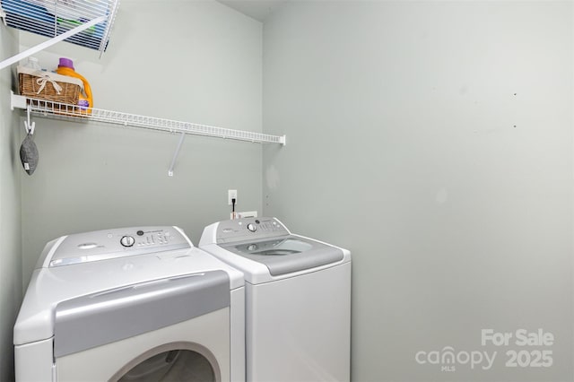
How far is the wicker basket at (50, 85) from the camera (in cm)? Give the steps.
Edge pixels: (18, 80), (82, 92)
Real size ≈ 28.8 cm
Apparent size = √((82 − 18)² + (92 − 80)²) = 65 px
Focal length ≈ 260 px
Distance from the camera = focal length × real size / apparent size = 260 × 28.8 / 65 = 115.2 cm
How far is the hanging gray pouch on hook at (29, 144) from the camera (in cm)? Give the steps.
Edge pixels: (29, 106), (29, 175)
Real size ≈ 29.4 cm
Apparent size = 175 − 106 = 69 px
Distance from the camera = focal length × real size / apparent size = 260 × 29.4 / 69 = 110.8 cm
